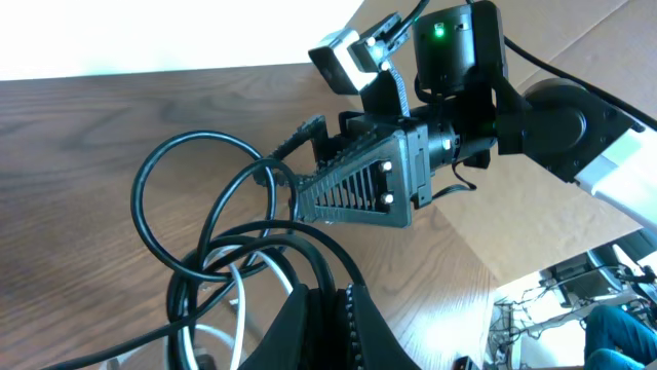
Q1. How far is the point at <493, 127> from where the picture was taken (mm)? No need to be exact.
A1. Roughly 280 millimeters.

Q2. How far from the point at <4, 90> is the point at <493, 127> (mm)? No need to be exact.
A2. Roughly 535 millimeters.

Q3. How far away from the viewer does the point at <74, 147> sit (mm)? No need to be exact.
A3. Roughly 404 millimeters.

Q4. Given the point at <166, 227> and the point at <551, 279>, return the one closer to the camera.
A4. The point at <166, 227>.

